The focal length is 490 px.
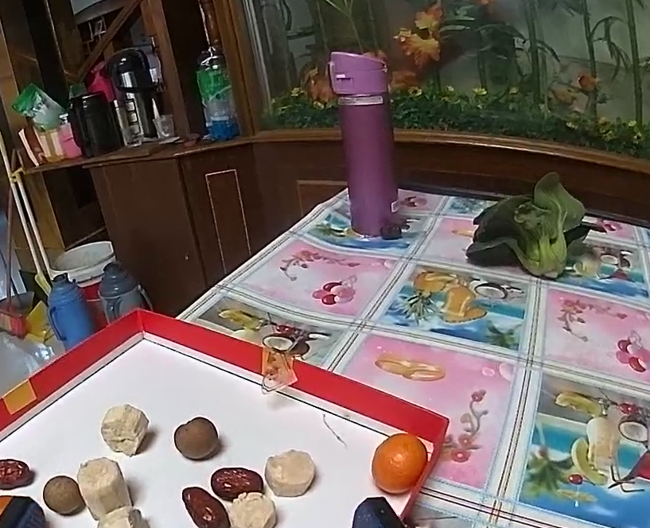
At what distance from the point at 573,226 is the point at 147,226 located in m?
1.432

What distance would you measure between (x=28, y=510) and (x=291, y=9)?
1.533 meters

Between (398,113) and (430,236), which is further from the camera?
(398,113)

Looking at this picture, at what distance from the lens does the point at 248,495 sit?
0.721 ft

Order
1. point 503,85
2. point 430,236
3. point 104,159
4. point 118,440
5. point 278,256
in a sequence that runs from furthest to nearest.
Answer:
point 104,159, point 503,85, point 430,236, point 278,256, point 118,440

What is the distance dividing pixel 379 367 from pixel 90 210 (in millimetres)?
2051

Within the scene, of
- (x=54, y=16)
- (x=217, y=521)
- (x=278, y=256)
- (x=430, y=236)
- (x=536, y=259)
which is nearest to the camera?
(x=217, y=521)

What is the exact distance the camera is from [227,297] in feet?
1.457

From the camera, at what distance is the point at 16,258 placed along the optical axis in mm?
2037

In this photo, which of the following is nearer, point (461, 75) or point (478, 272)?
point (478, 272)

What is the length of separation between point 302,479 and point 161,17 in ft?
5.171

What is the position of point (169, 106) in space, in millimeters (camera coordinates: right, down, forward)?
(-507, -571, 1610)

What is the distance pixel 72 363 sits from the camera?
31.5 cm

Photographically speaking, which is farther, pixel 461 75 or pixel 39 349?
pixel 39 349

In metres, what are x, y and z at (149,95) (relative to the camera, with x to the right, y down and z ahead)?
(-0.608, -0.657, 1.689)

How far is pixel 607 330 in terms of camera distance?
15.16 inches

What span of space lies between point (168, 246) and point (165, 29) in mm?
755

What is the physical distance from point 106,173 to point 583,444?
1.653 metres

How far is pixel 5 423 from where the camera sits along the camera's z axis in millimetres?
265

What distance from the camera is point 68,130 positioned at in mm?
1600

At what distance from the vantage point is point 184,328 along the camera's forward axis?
351 millimetres

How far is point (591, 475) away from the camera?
246 millimetres

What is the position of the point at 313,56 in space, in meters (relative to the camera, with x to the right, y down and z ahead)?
(-0.003, -0.635, 1.412)
